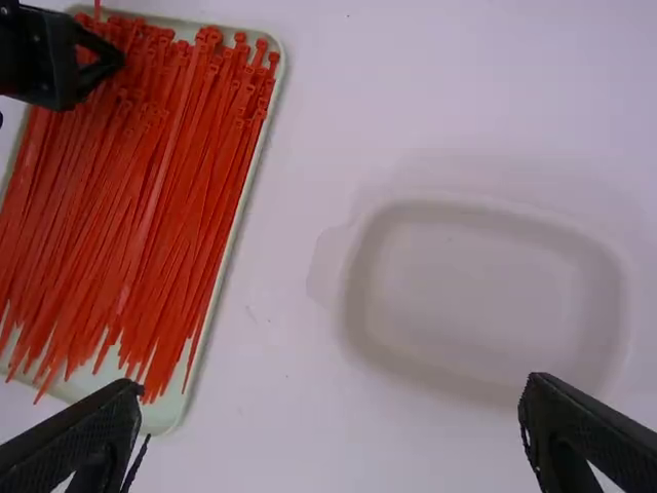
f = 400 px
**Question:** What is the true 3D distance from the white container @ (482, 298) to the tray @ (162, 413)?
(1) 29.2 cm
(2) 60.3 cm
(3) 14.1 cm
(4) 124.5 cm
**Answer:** (1)

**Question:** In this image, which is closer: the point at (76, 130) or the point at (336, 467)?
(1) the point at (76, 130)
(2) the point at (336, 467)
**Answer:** (2)

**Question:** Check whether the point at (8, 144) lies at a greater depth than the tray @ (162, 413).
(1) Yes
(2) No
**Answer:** (1)

